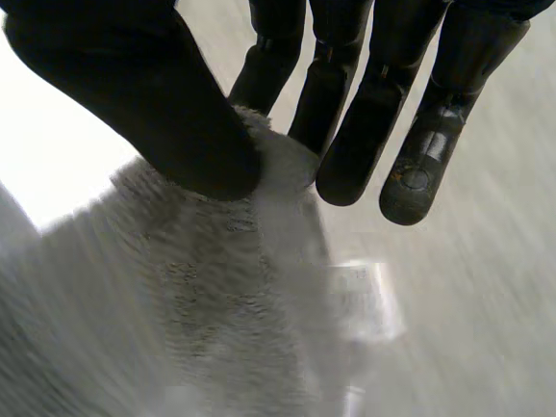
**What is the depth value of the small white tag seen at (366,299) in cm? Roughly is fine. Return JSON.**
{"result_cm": 62}

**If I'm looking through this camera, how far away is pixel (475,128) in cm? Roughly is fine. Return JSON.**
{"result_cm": 53}

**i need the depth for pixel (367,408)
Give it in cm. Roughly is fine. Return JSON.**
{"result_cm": 65}

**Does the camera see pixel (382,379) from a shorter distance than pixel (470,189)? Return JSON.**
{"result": false}

